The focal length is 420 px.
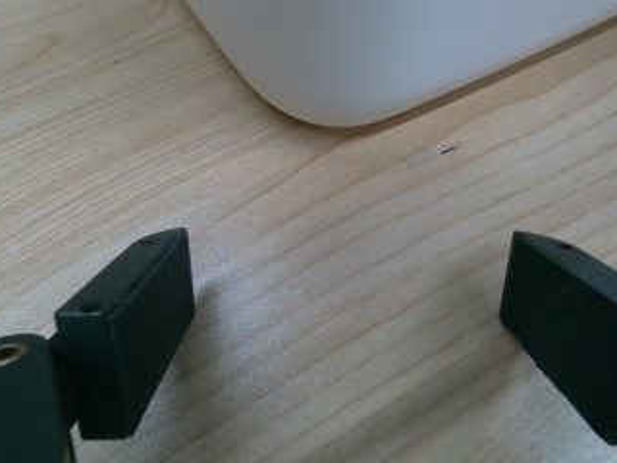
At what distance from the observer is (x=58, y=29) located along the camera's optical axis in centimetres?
15.3

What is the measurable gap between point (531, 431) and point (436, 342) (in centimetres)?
2.7

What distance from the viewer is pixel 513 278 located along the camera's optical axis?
0.085 meters

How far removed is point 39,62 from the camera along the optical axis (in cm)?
14.5

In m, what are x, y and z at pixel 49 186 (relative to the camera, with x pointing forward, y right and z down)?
(0.121, -0.075, -0.013)

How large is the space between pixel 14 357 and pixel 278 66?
0.086 meters

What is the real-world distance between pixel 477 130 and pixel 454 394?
81mm

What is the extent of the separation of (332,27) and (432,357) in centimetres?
8.0

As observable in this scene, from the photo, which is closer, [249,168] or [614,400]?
[614,400]

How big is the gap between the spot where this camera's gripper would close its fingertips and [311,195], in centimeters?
2.1

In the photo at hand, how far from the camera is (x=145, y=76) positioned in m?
0.142

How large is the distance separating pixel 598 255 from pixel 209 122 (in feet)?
0.389

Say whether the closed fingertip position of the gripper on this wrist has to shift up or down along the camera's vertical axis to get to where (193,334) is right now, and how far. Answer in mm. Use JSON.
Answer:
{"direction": "down", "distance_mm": 17}

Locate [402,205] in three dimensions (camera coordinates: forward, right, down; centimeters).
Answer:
(11.9, 2.6, -0.7)

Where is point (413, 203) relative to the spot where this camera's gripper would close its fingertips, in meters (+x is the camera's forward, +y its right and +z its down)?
(0.006, 0.021, -0.016)

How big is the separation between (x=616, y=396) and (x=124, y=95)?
14.8 cm

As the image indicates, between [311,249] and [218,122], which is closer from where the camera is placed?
[311,249]

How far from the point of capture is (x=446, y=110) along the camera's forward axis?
0.446 ft

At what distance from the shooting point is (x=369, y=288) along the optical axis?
10.7cm

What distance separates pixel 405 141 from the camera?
13.0 centimetres

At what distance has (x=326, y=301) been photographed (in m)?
0.105

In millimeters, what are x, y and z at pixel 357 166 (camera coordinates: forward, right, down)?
(125, 15, -19)

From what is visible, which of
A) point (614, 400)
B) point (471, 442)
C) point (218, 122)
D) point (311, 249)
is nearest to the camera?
point (614, 400)

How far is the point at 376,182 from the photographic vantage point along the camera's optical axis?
0.122m

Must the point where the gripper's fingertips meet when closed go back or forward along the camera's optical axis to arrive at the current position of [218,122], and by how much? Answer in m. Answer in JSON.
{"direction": "forward", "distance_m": 0.019}

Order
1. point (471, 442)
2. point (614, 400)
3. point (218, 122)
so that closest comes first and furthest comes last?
point (614, 400)
point (471, 442)
point (218, 122)
